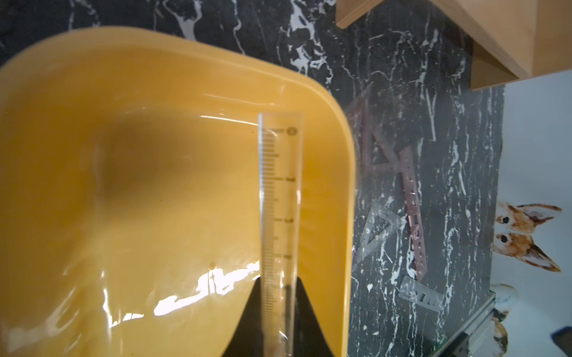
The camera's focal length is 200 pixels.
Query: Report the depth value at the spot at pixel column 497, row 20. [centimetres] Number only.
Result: 22.2
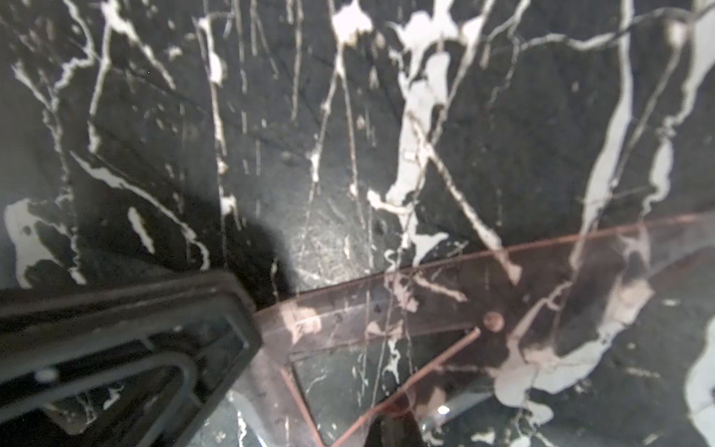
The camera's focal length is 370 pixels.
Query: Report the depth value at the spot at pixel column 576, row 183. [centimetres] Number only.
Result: 5.8
